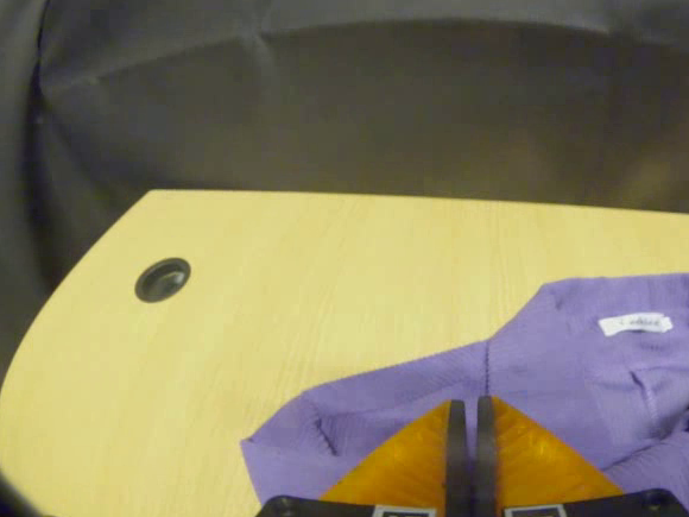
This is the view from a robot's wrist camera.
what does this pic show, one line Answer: An orange-fingered gripper is over a purple knitted garment on a pale wooden table, with a dark sheet behind.
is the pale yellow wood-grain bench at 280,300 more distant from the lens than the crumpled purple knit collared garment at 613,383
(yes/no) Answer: Yes.
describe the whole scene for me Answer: A purple ribbed garment with a small white label lies loosely on a pale wood-grain table. Orange gripper fingers with dark edges reach in from the bottom of the view. Dark grey or black sheeting hangs behind the table, and a round black fitting is set into the tabletop on the left.
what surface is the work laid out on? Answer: It's a light wood-grain tabletop with a curved edge and a round black fitting set in it.
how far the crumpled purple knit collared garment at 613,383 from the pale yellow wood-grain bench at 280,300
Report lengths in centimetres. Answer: ~23cm.
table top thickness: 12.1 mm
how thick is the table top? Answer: The table top is 12.1 mm thick.
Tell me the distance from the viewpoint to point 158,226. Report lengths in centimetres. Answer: ~40cm.
